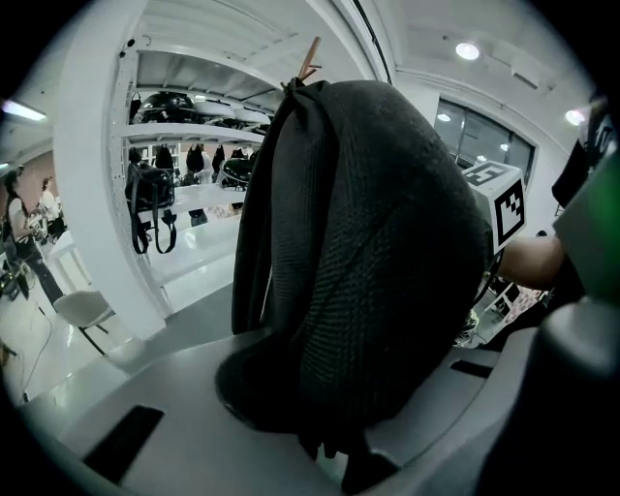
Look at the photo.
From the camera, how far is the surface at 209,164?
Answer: 1.107 metres
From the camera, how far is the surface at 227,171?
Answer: 1.029 metres
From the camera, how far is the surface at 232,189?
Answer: 1.028 metres
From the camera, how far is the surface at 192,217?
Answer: 1.223 metres
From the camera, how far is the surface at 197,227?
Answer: 1.267 metres
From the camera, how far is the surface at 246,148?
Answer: 1.370 metres
